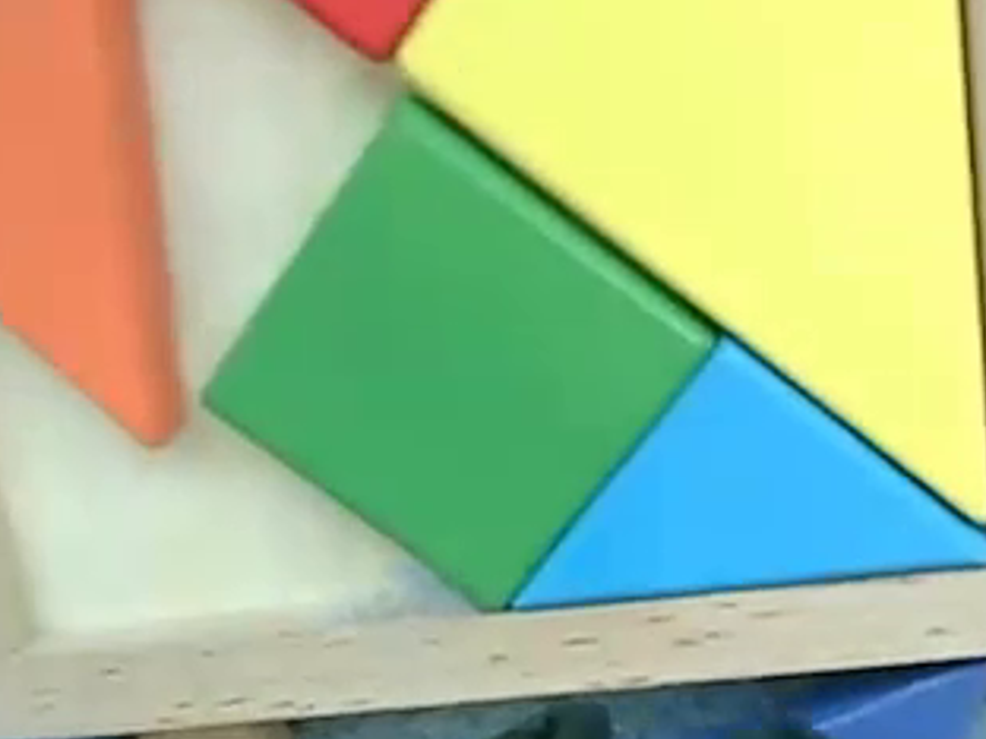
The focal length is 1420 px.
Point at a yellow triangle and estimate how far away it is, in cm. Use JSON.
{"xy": [699, 20], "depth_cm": 12.4}
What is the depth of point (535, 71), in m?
0.126
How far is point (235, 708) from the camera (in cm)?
14.8
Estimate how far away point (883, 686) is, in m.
0.149
